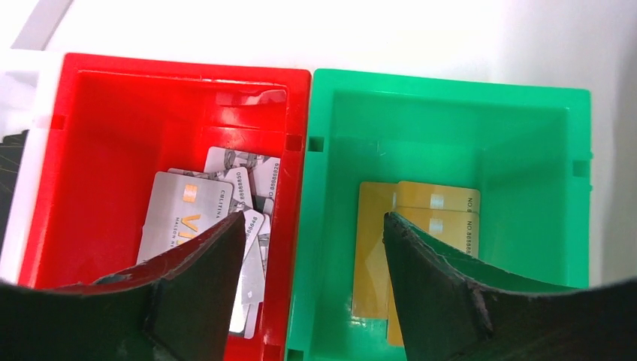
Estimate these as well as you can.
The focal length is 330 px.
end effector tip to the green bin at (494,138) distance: 12 centimeters
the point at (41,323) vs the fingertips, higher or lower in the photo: lower
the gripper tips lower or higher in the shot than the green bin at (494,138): lower
